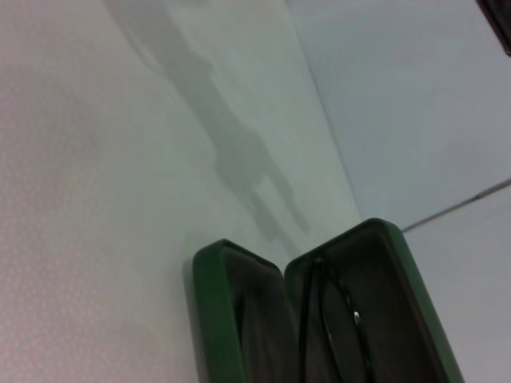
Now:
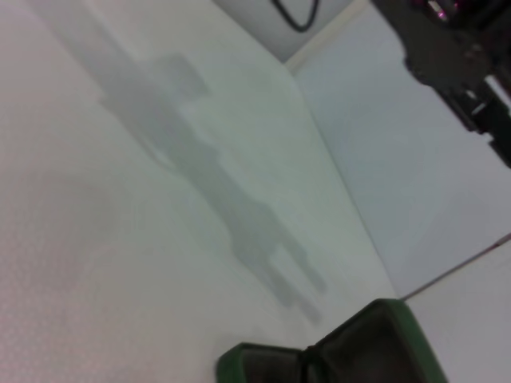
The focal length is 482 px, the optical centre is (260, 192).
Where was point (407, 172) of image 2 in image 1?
[396, 116]
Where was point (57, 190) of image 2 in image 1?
[10, 40]
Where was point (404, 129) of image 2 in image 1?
[399, 70]
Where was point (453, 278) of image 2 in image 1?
[428, 226]
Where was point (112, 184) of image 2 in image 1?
[79, 53]
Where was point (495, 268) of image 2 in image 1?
[473, 220]
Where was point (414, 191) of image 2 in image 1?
[401, 135]
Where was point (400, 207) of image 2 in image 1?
[384, 151]
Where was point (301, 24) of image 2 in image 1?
out of view
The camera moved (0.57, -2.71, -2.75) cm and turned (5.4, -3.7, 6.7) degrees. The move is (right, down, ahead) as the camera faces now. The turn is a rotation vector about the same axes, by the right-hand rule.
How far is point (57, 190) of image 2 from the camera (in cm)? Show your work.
Same point in image 1: (10, 40)
Lens distortion: small
Without the rotation = (10, 40) rotated by (-5.4, 3.7, -6.7) degrees = (41, 119)
Parallax in y = 119 - 190 = -71 px
Pixels from centre = 119 - 192 = -73 px
Depth = (focal length * move down - pixels from centre * move ahead) / parallax = (482 * (-2.71) - (-73) * (-2.75)) / (-71) = (-1306.22 - 200.75) / (-71) = -1506.97 / (-71) = 21.2 cm
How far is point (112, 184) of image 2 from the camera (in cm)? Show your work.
Same point in image 1: (79, 53)
Lens distortion: small
Without the rotation = (79, 53) rotated by (-5.4, 3.7, -6.7) degrees = (105, 123)
Parallax in y = 123 - 184 = -61 px
Pixels from centre = 123 - 192 = -69 px
Depth = (focal length * move down - pixels from centre * move ahead) / parallax = (482 * (-2.71) - (-69) * (-2.75)) / (-61) = (-1306.22 - 189.75) / (-61) = -1495.97 / (-61) = 24.5 cm
